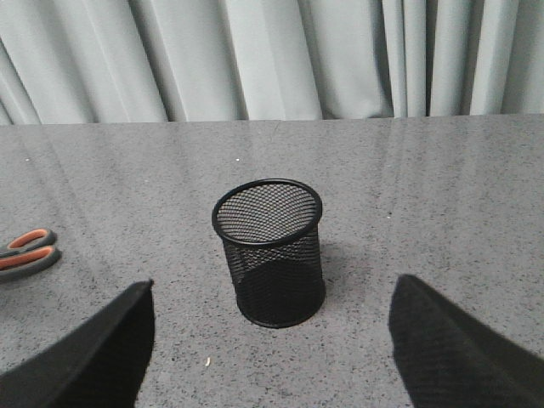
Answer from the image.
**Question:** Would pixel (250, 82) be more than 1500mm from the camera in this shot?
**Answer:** No

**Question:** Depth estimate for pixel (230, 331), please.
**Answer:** Around 352mm

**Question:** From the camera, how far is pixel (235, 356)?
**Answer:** Around 331mm

